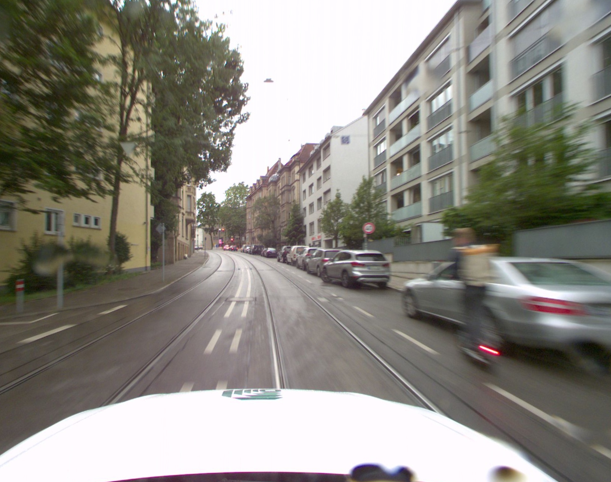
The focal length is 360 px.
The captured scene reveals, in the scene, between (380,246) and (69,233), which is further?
(380,246)

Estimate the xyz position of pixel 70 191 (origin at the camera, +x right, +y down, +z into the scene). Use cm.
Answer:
(-978, -206, 1370)

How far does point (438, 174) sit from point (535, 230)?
14.7 m

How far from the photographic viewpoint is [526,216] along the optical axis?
13002mm

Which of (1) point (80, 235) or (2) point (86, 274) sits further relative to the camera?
(1) point (80, 235)

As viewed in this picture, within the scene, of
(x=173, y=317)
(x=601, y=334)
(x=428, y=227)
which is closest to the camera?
(x=601, y=334)

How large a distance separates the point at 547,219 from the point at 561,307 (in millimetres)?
9211

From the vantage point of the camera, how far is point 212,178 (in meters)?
35.3

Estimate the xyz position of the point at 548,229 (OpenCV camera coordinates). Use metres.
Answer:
(6.43, -0.27, 11.15)

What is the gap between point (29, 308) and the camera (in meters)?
9.78

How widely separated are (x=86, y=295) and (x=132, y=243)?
28.5 ft

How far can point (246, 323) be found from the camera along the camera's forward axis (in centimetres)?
757

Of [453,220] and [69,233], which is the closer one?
[453,220]

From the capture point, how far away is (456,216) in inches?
607

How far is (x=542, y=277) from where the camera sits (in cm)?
623

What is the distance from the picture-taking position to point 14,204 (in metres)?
14.6

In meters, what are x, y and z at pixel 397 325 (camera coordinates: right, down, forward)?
(1.75, 1.69, 7.61)

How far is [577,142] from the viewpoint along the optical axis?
13.2m

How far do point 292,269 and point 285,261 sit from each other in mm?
11599

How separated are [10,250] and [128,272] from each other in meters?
6.08

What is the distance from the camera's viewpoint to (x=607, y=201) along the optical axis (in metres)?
13.4

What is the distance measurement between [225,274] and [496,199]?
15000 mm

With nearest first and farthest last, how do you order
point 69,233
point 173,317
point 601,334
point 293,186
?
1. point 601,334
2. point 173,317
3. point 69,233
4. point 293,186
